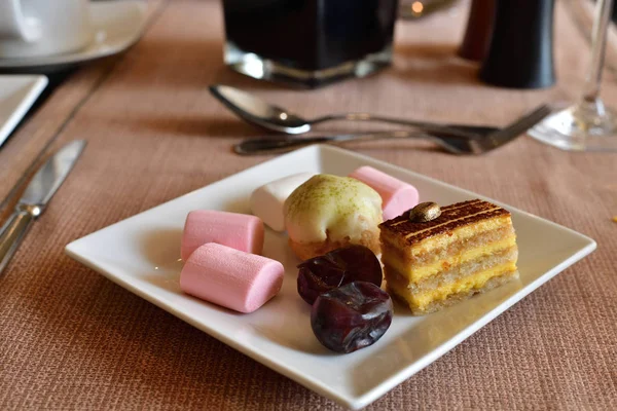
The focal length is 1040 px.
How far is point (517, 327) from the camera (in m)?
0.40
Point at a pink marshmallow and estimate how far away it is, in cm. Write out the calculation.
Position in the image: (231, 277)
Endpoints: (182, 270), (282, 284)
Size in the image = √((282 − 182)² + (284 − 270)²) = 101 px
Real size ≈ 3.8 cm
Depth = focal length × real size / size in the image = 1040 × 3.8 / 101 = 39.1 cm
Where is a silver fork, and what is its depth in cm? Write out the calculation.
Position in the image: (437, 139)
Endpoints: (233, 148), (548, 111)
Size in the image = √((548 − 233)² + (148 − 111)²) = 317 px
Real size ≈ 17.2 cm
Depth = focal length × real size / size in the image = 1040 × 17.2 / 317 = 56.4 cm
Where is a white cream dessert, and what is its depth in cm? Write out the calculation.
Position in the image: (332, 216)
Endpoints: (285, 223), (380, 208)
Size in the image = √((380 − 285)² + (223 − 208)²) = 96 px
Real size ≈ 4.0 cm
Depth = focal length × real size / size in the image = 1040 × 4.0 / 96 = 43.3 cm
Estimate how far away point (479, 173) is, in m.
0.53
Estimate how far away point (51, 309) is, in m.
0.41
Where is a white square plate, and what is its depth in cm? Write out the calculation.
Position in the image: (288, 314)
Endpoints: (66, 249), (588, 253)
Size in the image = √((588 − 66)² + (253 − 249)²) = 522 px
Real size ≈ 19.7 cm
Depth = focal length × real size / size in the image = 1040 × 19.7 / 522 = 39.2 cm
